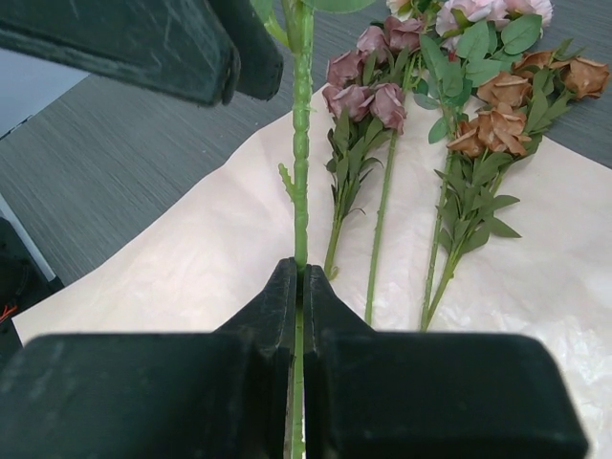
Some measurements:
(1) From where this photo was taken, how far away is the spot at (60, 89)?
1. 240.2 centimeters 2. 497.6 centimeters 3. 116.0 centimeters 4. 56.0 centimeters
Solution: 4.
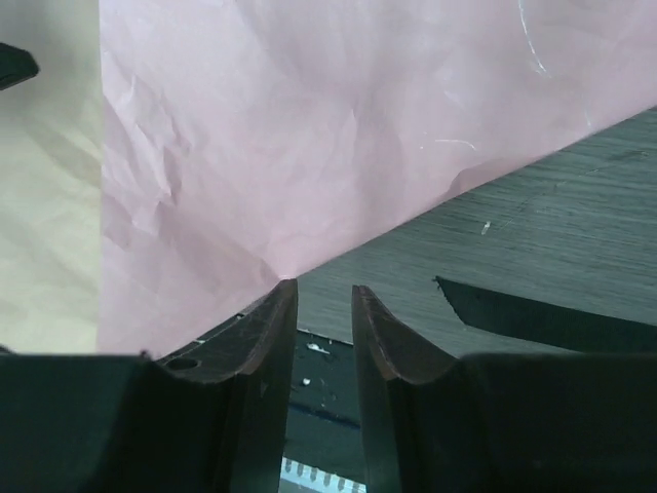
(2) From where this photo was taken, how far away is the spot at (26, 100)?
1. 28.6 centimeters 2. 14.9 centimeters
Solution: 1.
